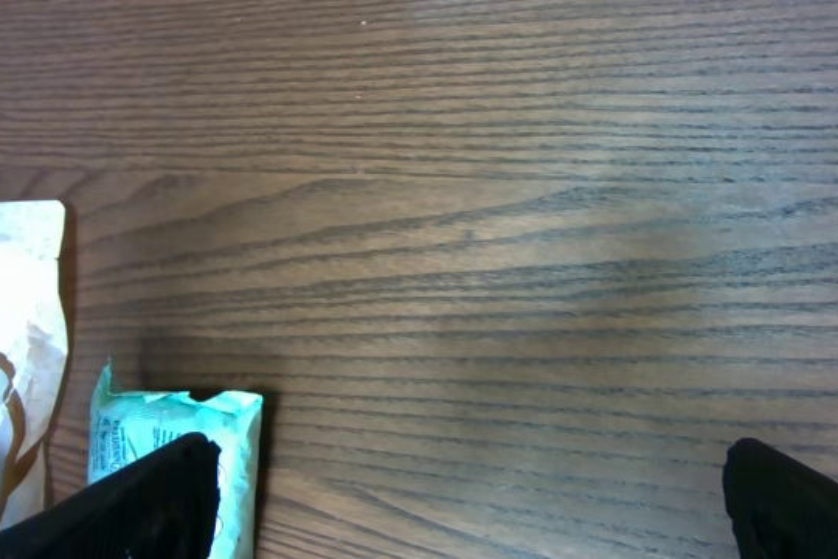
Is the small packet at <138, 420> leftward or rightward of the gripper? left
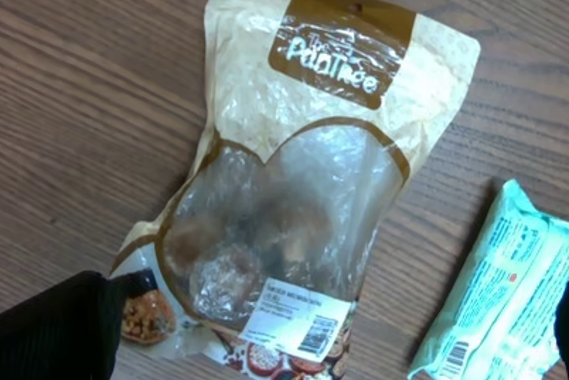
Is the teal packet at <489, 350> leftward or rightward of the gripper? right
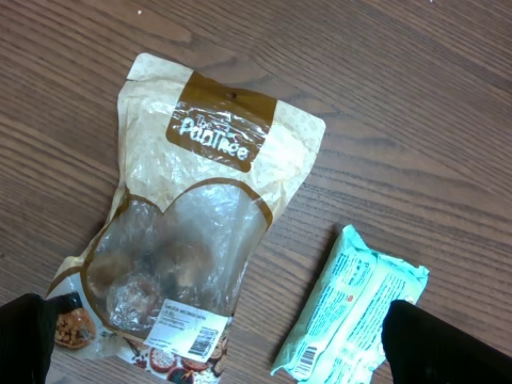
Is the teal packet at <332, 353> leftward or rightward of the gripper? right
